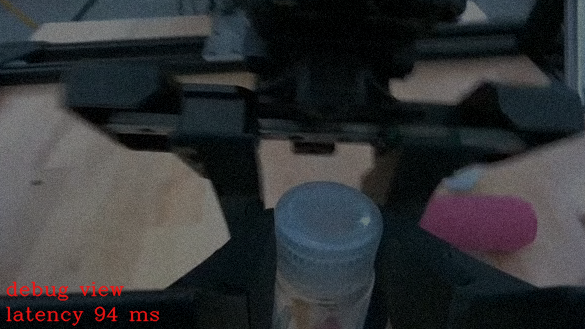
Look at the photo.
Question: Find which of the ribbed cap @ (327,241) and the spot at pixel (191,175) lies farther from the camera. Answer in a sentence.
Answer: The spot at pixel (191,175), it's more distant.

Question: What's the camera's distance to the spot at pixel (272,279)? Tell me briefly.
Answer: Roughly 87mm.

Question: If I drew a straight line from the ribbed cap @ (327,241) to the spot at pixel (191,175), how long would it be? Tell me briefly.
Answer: 257mm

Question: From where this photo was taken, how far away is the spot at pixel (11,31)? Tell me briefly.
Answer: 2448mm or so.

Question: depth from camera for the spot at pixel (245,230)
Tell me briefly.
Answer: Close to 87mm.

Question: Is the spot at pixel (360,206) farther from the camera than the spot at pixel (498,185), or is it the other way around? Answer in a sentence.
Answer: That's the spot at pixel (498,185).

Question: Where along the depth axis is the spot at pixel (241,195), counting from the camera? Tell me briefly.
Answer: Close to 120mm.

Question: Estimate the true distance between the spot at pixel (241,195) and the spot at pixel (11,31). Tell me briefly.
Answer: About 3290mm apart.

